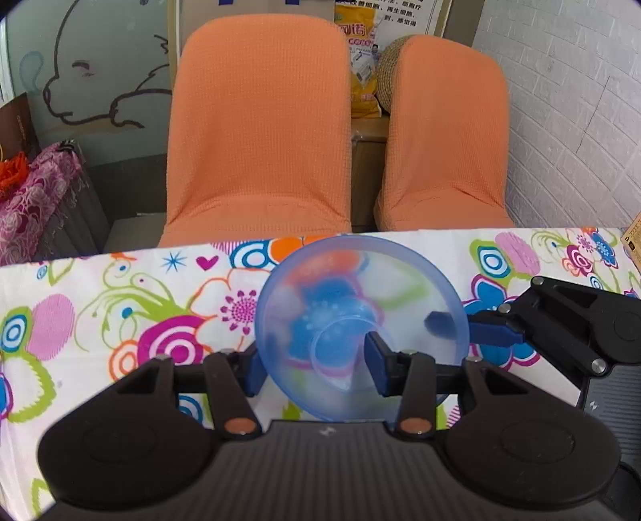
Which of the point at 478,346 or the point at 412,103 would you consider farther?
the point at 412,103

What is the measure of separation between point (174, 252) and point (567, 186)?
910mm

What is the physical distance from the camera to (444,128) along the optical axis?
0.626 metres

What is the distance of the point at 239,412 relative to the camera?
0.214 ft

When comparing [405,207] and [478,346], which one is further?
[405,207]

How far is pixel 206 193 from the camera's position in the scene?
0.590 meters

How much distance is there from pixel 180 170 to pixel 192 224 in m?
0.117

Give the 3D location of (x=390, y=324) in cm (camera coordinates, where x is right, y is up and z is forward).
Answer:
(3.2, -3.1, 15.9)

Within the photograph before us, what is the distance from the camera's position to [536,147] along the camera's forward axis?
2.308 ft

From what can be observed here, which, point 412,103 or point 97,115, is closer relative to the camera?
point 412,103

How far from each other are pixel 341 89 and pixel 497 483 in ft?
1.947

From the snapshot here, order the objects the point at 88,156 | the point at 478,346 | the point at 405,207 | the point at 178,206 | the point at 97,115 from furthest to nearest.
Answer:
1. the point at 88,156
2. the point at 97,115
3. the point at 405,207
4. the point at 178,206
5. the point at 478,346

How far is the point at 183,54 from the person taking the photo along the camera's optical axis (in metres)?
0.423

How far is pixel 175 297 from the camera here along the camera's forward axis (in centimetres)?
18.3

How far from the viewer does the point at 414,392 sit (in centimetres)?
7.6

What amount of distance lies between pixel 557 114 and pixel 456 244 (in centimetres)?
76.1

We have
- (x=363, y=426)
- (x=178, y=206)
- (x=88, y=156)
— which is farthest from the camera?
(x=88, y=156)

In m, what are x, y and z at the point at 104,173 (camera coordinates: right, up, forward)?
(-0.982, 0.406, 0.977)

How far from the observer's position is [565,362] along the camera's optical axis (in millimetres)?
98

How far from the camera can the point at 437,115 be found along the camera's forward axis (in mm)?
605

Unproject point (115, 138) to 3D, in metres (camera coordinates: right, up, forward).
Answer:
(-0.881, 0.524, 0.902)

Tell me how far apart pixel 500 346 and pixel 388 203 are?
0.576 metres

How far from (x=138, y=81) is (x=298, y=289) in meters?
1.169
